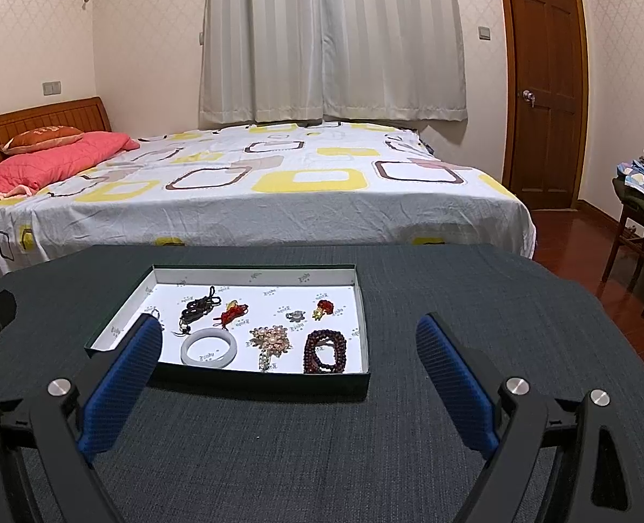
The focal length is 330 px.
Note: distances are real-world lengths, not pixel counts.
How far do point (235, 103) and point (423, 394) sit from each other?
1.970m

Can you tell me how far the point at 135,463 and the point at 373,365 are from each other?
0.269 metres

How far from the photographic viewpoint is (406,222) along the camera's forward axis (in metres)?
0.667

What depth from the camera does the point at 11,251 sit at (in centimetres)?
73.8

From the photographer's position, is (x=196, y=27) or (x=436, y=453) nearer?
(x=436, y=453)

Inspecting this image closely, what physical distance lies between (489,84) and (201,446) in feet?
7.557

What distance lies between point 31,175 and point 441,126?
2212 millimetres

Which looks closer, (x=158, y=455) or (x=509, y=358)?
(x=158, y=455)

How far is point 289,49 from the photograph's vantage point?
1642 mm

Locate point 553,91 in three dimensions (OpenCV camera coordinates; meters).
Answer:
(1.660, -1.105, 1.670)

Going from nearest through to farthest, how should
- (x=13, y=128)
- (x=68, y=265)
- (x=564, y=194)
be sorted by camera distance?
(x=68, y=265) → (x=13, y=128) → (x=564, y=194)

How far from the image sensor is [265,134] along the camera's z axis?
1578 millimetres

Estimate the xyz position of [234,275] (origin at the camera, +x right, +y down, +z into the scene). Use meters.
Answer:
(-0.133, 0.022, 0.492)

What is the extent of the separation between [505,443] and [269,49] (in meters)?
2.045

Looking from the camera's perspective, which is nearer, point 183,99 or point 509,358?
point 509,358

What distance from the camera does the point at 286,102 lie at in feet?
5.895

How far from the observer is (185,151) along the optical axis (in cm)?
130.0

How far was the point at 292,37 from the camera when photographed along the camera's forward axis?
161.0 centimetres

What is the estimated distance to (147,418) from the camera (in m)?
0.280

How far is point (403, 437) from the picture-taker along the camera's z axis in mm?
272

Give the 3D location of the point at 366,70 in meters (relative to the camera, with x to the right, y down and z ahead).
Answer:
(0.283, -1.092, 1.686)

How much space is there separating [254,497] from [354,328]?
0.238 m

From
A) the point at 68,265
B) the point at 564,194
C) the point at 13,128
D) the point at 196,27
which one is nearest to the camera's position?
the point at 68,265
